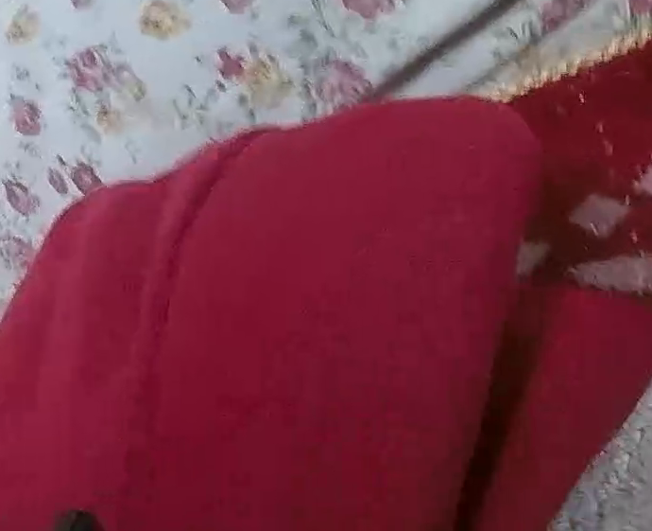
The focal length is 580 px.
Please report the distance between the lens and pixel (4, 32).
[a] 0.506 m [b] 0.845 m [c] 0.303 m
[c]

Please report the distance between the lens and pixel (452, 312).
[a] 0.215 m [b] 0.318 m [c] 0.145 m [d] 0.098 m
[d]

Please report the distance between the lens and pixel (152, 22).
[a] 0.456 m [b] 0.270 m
[b]

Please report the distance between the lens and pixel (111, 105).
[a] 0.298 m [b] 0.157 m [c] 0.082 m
[a]

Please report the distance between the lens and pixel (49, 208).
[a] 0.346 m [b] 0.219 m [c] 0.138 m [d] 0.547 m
[a]

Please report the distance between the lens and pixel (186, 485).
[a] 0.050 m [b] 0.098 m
[b]

